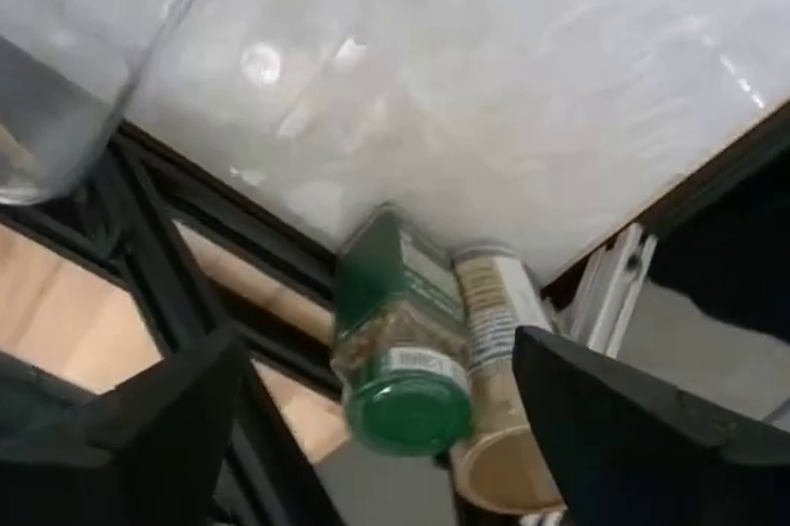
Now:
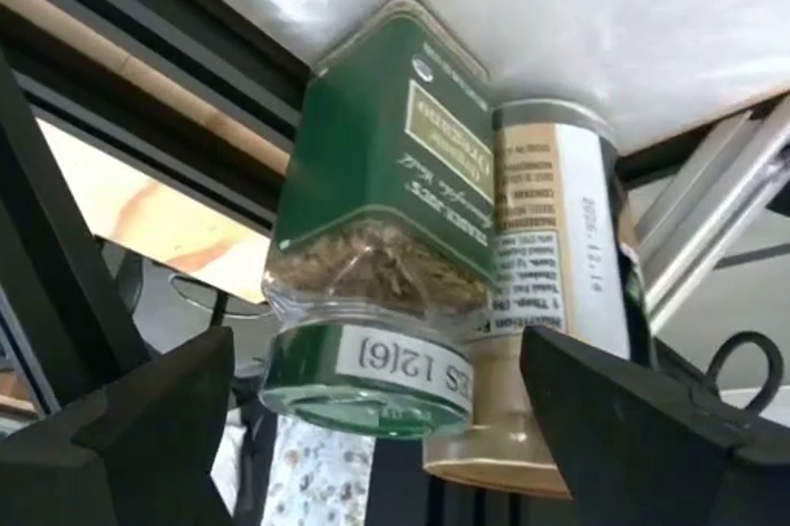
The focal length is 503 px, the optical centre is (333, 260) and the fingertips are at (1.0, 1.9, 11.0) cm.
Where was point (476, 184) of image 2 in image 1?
[448, 291]
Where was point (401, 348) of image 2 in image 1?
[423, 354]
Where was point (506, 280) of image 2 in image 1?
[482, 337]
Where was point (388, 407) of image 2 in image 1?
[424, 387]
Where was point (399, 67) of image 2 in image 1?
[392, 235]
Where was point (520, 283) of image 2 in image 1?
[492, 336]
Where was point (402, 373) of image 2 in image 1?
[426, 366]
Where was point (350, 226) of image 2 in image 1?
[382, 309]
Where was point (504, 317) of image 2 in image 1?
[486, 355]
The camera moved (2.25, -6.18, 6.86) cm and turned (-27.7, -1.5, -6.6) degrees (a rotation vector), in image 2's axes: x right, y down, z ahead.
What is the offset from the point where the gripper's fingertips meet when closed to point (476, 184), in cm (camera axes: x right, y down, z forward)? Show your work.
Match in image 1: (448, 291)
Lens distortion: small
Without the rotation = (448, 291) rotated by (27.7, 1.5, 6.6) degrees = (483, 50)
Parallax in y = 50 - 184 = -134 px
Pixels from centre = 50 - 260 = -210 px
Depth = (focal length * move down - pixels from centre * move ahead) / parallax = (503 * (-6.18) - (-210) * 6.86) / (-134) = (-3108.54 - (-1440.6)) / (-134) = -1667.94 / (-134) = 12.4 cm
Right of the camera = (x - centre x) * depth / focal length = (476 - 333) * 12.4 / 503 = 3.5 cm
Down from the camera = (y - centre y) * depth / focal length = (184 - 260) * 12.4 / 503 = -1.9 cm
Offset = (right, down, depth) - fingertips = (3.5, -1.9, 12.4) - (1.0, 1.9, 11.0) = (2.5, -3.8, 1.4) cm
Would the fingertips close on that exact spot? no
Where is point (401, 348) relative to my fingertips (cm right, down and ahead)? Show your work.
Match in image 1: (423, 354)
Lens distortion: small
Without the rotation = (423, 354) rotated by (27.7, 1.5, 6.6) degrees = (442, 117)
Parallax in y = 117 - 348 = -231 px
Pixels from centre = 117 - 260 = -143 px
Depth = (focal length * move down - pixels from centre * move ahead) / parallax = (503 * (-6.18) - (-143) * 6.86) / (-231) = (-3108.54 - (-980.98)) / (-231) = -2127.56 / (-231) = 9.2 cm
Right of the camera = (x - centre x) * depth / focal length = (401 - 333) * 9.2 / 503 = 1.2 cm
Down from the camera = (y - centre y) * depth / focal length = (348 - 260) * 9.2 / 503 = 1.6 cm
Offset = (right, down, depth) - fingertips = (1.2, 1.6, 9.2) - (1.0, 1.9, 11.0) = (0.2, -0.3, -1.8) cm
Would the fingertips close on that exact spot? yes
